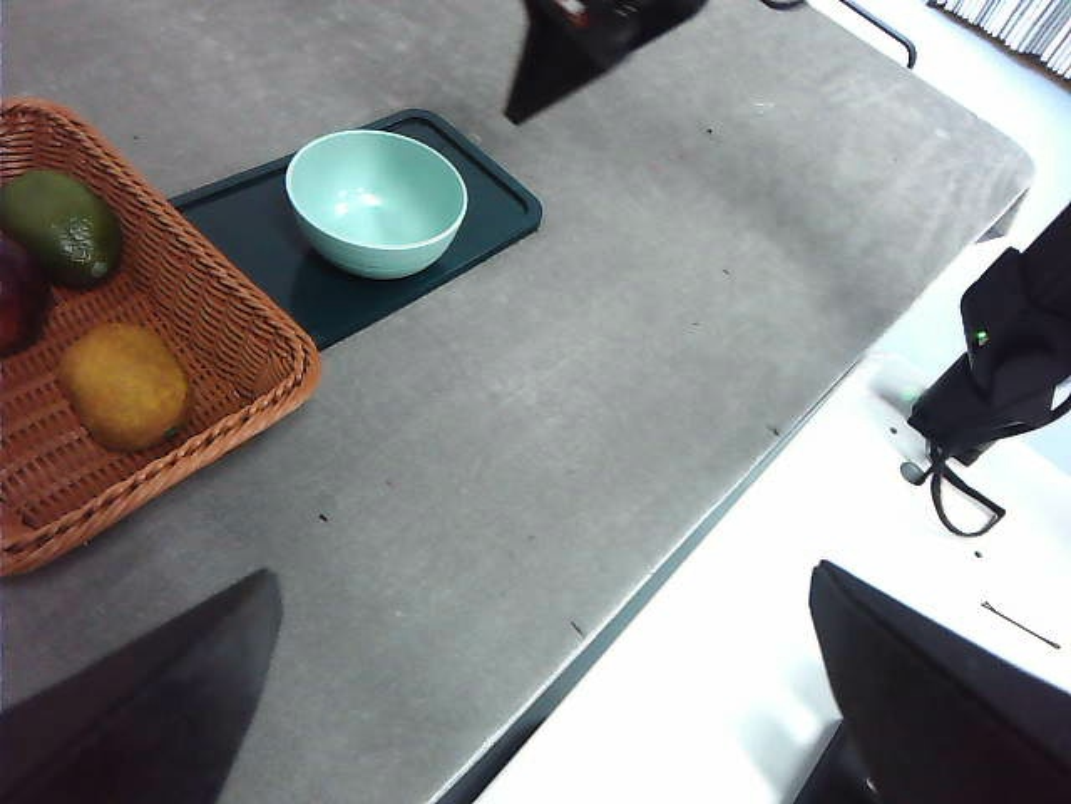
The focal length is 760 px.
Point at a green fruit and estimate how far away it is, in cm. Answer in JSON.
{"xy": [69, 230], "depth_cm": 44.0}
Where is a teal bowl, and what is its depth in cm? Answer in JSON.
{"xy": [377, 200], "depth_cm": 57.6}
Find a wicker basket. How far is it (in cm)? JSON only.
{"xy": [251, 360], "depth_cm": 44.3}
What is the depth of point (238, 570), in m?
0.41
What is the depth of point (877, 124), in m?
0.85
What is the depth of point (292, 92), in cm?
64.8
